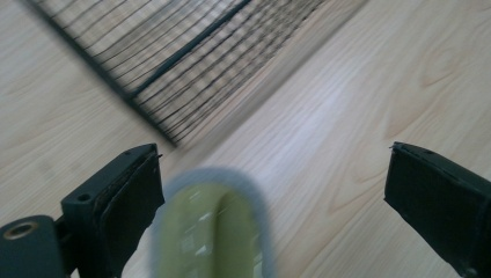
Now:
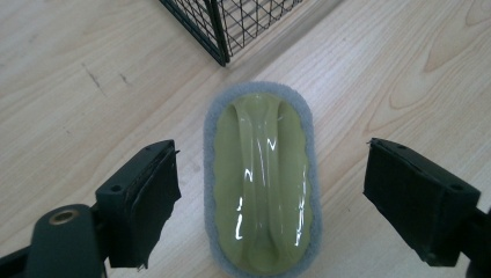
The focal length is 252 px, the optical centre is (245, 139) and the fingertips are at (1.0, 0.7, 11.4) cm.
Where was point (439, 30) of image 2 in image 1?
[396, 93]
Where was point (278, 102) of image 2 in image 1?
[221, 195]
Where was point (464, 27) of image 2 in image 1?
[421, 88]
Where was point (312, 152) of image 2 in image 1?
[269, 242]
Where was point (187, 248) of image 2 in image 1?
out of view
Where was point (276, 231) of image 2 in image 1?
out of view
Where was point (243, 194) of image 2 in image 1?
out of view
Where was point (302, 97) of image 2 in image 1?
[256, 179]
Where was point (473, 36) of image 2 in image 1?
[432, 96]
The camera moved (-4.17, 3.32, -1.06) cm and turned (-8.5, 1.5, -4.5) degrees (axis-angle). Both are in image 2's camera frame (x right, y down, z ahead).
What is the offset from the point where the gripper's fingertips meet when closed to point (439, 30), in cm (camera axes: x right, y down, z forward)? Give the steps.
Same point in image 1: (396, 93)
Lens distortion: small
With the camera's turn undone = (396, 93) rotated by (8.5, -1.5, 4.5) degrees = (397, 66)
Parallax in x = 397 - 439 = -42 px
Pixels from centre = 397 - 245 = 152 px
Depth = (focal length · move right - pixels from centre · move ahead) / parallax = (252 · (-4.17) - 152 · (-1.06)) / (-42) = (-1050.84 - (-161.12)) / (-42) = -889.72 / (-42) = 21.2 cm
Right of the camera ≈ 16.5 cm
Down from the camera ≈ -9.2 cm
Offset = (right, down, depth) - fingertips = (16.5, -9.2, 21.2) - (1.0, 0.7, 11.4) = (15.5, -9.9, 9.8) cm
If I closed now, would that point be between the fingertips? no
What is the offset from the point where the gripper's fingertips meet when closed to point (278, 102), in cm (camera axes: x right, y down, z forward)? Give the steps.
Same point in image 1: (221, 195)
Lens distortion: small
With the camera's turn undone = (221, 195) rotated by (8.5, -1.5, 4.5) degrees = (212, 155)
Parallax in x = 212 - 278 = -66 px
Pixels from centre = 212 - 245 = -33 px
Depth = (focal length · move right - pixels from centre · move ahead) / parallax = (252 · (-4.17) - (-33) · (-1.06)) / (-66) = (-1050.84 - 34.98) / (-66) = -1085.82 / (-66) = 16.5 cm
Right of the camera = (x - centre x) · depth / focal length = (278 - 245) · 16.5 / 252 = 2.2 cm
Down from the camera = (y - centre y) · depth / focal length = (102 - 139) · 16.5 / 252 = -2.4 cm
Offset = (right, down, depth) - fingertips = (2.2, -2.4, 16.5) - (1.0, 0.7, 11.4) = (1.2, -3.1, 5.1) cm
If I closed now, would that point be between the fingertips? no
